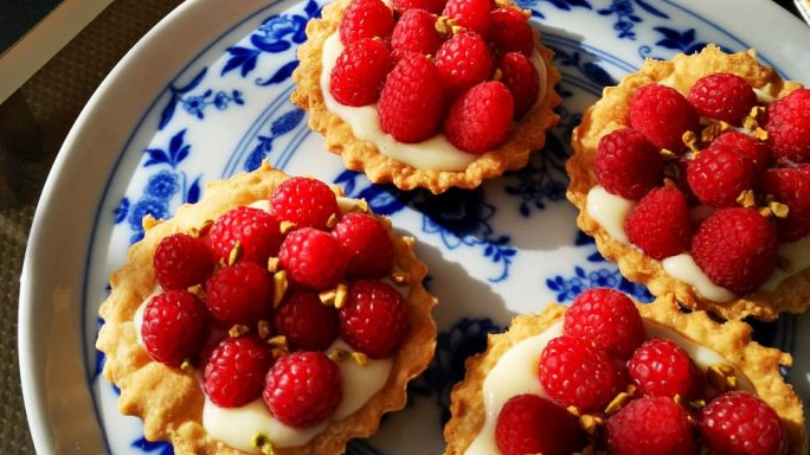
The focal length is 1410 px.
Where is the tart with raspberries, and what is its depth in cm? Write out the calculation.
Pixel: (267, 324)
Opposite edges: (104, 365), (422, 284)
Span in the image = sqrt((422 - 104)^2 + (365 - 284)^2) = 328 px
Actual span: about 9.9 cm
Depth = focal length * actual span / span in the image = 1410 * 9.9 / 328 = 42.6 cm
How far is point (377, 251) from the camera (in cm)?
43.4
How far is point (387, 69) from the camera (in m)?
0.479
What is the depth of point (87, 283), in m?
0.456
